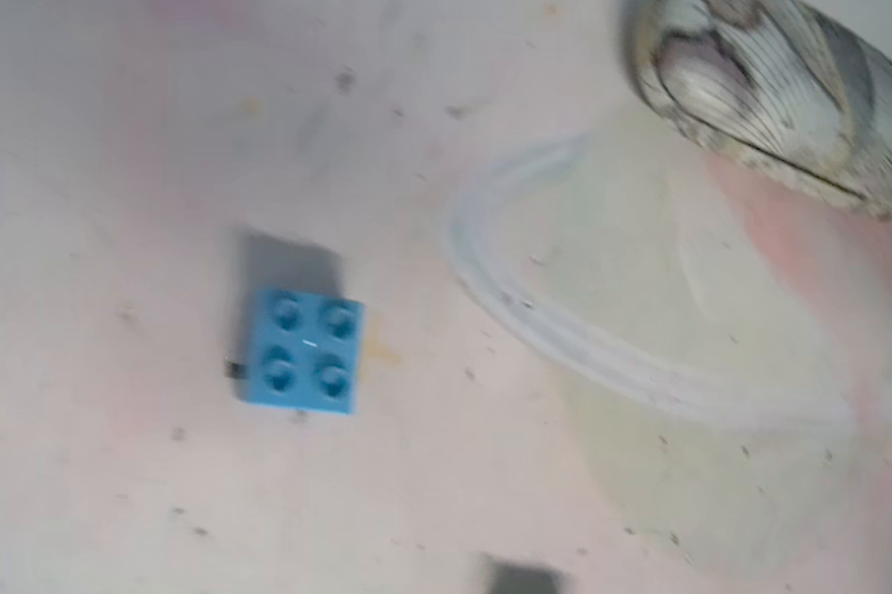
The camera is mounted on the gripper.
If a short strip of tape had to go all the way around its width, which is it less likely to reach around, the light-blue square brick located at (x=301, y=350) or the map-patterned case located at (x=790, y=94)?

the map-patterned case

Where should a robot be, right or left of the light-blue square brick located at (x=301, y=350), to pull it away from the side edge of the picture it's nearest?

right

False or true: the light-blue square brick located at (x=301, y=350) is not smaller than the map-patterned case located at (x=790, y=94) in real life?

false

